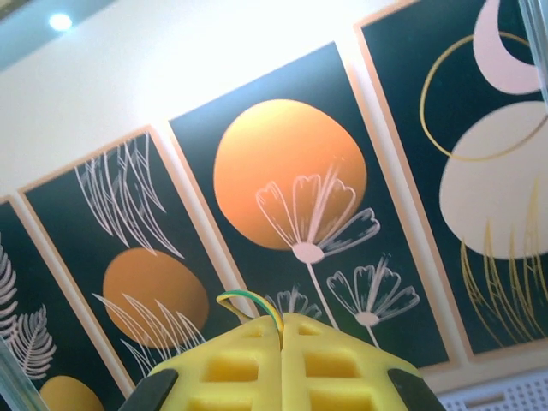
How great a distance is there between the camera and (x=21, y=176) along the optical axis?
0.664 metres

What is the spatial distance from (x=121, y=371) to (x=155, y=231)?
1.173ft

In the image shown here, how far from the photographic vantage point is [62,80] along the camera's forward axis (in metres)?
0.601

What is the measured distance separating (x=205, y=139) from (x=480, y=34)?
17.95 inches

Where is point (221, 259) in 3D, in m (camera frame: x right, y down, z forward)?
(-0.100, 0.097, 0.647)

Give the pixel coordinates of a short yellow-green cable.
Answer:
(248, 300)

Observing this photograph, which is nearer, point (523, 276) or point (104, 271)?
point (523, 276)

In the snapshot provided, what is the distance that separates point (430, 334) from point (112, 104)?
71.6 cm

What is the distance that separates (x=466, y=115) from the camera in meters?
0.522

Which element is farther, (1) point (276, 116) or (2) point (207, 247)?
(2) point (207, 247)

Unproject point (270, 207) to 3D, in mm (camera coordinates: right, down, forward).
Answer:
(-6, -3, 606)

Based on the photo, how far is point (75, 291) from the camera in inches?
28.25

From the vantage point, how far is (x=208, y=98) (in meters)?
0.572

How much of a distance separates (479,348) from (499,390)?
6.9cm

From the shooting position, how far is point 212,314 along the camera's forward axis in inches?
26.83

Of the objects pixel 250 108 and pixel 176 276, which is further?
pixel 176 276

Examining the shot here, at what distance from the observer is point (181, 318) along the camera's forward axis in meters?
0.695

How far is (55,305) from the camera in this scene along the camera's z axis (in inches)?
28.95
